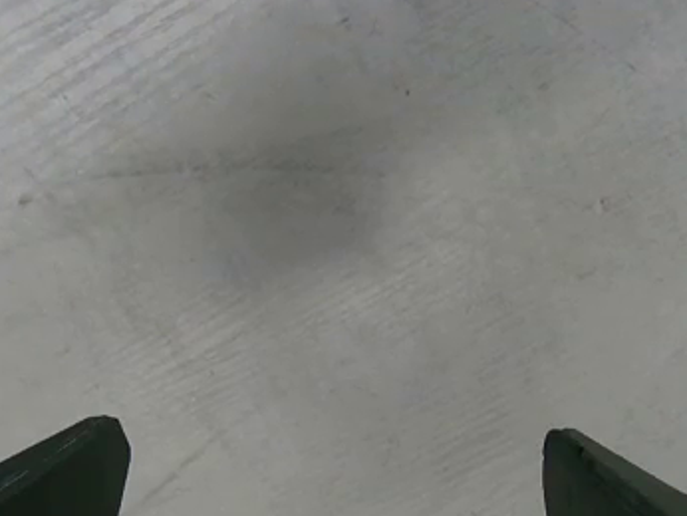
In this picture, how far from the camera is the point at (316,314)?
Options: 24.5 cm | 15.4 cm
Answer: 24.5 cm
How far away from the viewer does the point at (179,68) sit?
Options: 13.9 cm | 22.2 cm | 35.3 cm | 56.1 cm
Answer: 22.2 cm
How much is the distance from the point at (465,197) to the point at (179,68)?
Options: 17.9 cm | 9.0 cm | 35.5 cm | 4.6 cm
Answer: 9.0 cm
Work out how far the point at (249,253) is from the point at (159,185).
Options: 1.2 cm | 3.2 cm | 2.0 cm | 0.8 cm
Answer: 3.2 cm
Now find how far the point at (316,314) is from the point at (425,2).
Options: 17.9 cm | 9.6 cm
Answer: 9.6 cm
